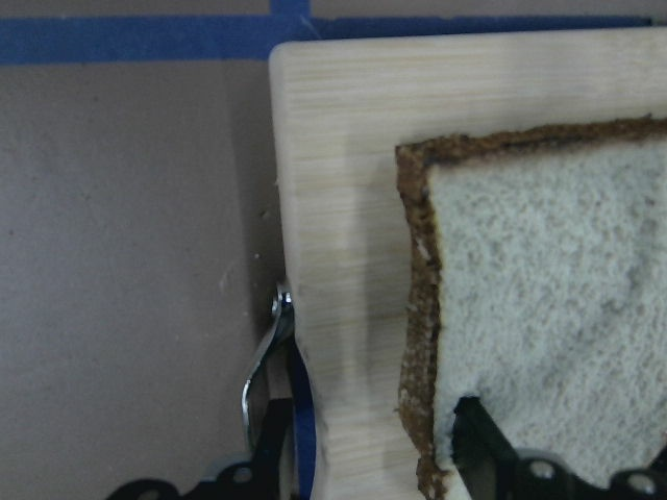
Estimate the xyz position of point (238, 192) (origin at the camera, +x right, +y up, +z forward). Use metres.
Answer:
(-0.026, 0.016, 0.130)

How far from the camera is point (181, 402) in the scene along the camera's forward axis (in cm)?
15.1

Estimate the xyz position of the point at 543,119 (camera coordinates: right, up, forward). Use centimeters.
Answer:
(5.7, 3.6, 13.3)

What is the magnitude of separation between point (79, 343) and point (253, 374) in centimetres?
5.1

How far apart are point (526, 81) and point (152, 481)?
0.132m

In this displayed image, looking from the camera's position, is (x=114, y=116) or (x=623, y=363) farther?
(x=623, y=363)

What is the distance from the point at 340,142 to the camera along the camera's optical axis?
0.123 meters

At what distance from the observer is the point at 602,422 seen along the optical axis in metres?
0.157

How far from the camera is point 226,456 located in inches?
6.34

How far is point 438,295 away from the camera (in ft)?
0.393

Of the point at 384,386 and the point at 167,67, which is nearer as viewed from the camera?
the point at 167,67

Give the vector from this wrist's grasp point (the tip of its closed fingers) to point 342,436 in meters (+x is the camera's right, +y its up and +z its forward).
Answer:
(-0.010, -0.003, -0.003)

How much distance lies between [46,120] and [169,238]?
0.040 metres

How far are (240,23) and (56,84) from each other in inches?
1.77

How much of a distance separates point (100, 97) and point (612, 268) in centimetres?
14.1

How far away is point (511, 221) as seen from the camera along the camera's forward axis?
0.393 ft

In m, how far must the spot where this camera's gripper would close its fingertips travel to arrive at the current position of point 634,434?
0.089

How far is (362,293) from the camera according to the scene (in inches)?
5.49

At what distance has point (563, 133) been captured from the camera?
125mm

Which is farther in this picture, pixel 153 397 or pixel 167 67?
pixel 153 397

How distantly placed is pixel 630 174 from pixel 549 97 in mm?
29

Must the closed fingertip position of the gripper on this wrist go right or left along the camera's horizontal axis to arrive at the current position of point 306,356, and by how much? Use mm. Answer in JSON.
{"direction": "left", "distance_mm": 20}

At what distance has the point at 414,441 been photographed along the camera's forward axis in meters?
0.152

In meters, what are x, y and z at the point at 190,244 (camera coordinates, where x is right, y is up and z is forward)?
(-0.040, 0.002, 0.133)
